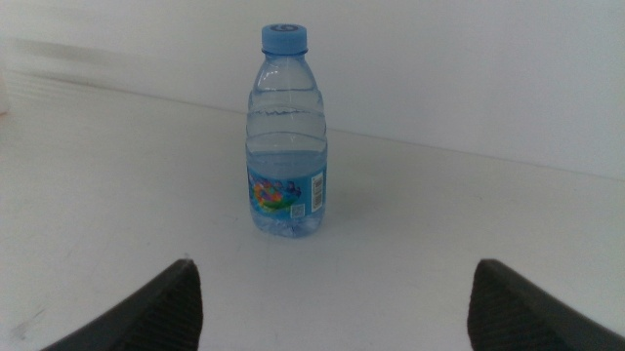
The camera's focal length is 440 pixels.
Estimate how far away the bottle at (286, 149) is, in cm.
33.8
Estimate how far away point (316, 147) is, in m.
0.33
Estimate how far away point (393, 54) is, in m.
0.48
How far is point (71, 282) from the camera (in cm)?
31.6
